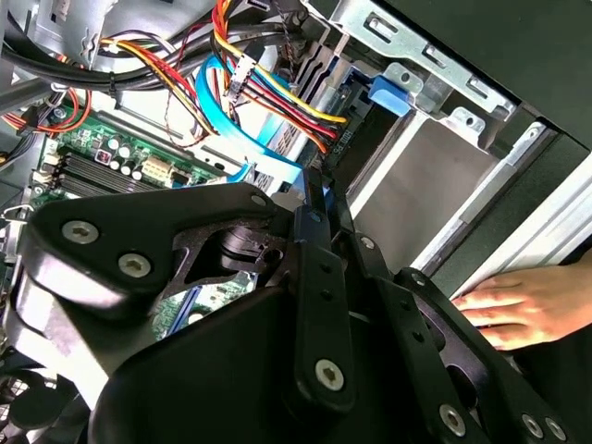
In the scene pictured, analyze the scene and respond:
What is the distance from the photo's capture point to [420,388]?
0.230 feet

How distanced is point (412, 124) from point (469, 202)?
4.6cm

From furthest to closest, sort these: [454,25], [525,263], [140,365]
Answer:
1. [525,263]
2. [454,25]
3. [140,365]

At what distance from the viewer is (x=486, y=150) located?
160 mm

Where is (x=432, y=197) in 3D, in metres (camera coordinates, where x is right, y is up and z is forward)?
(0.087, 0.014, 0.230)

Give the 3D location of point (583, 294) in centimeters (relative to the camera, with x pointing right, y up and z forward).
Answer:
(31.0, -8.0, 39.0)

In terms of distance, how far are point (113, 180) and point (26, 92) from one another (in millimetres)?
91

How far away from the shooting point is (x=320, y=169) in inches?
6.53

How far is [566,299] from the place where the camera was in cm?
39.0

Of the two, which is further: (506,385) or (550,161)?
(550,161)

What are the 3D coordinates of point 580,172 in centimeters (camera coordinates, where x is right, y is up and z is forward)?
(28.4, 4.8, 36.0)

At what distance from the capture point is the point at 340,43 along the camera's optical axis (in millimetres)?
182

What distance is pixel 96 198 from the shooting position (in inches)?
3.12

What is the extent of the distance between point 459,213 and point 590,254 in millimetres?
358

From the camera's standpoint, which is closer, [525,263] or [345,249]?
[345,249]

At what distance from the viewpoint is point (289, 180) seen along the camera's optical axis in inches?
6.45

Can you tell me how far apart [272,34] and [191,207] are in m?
0.164

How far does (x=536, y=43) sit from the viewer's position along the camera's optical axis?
0.428 ft

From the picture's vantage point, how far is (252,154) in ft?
0.502

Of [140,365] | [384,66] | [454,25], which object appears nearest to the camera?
[140,365]

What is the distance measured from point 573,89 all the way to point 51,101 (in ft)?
1.006

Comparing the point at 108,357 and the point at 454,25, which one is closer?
the point at 108,357

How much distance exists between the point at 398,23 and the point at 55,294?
5.14 inches
